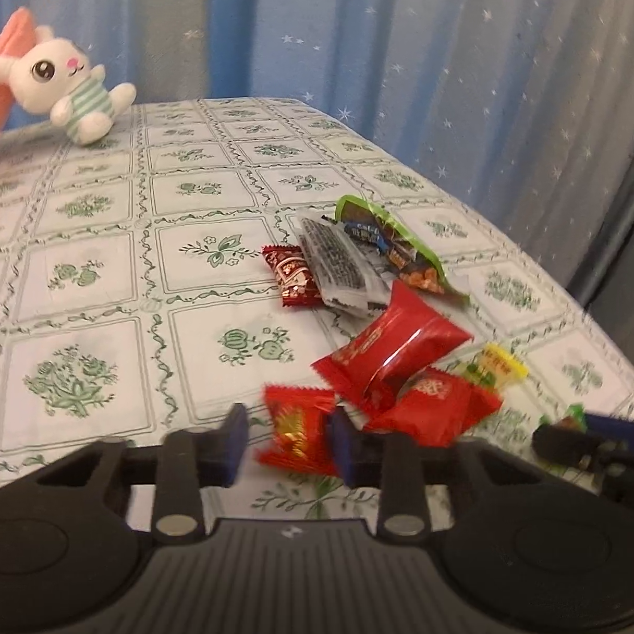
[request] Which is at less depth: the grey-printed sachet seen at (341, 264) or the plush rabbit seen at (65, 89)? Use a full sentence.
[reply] Of the plush rabbit seen at (65, 89) and the grey-printed sachet seen at (341, 264), the one nearer the lens is the grey-printed sachet.
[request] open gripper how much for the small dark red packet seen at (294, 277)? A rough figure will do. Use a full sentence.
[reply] For the small dark red packet seen at (294, 277), the width is 2 cm.
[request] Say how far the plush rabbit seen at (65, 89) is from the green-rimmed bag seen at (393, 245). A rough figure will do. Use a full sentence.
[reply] The actual distance between the plush rabbit seen at (65, 89) and the green-rimmed bag seen at (393, 245) is close to 40 cm.
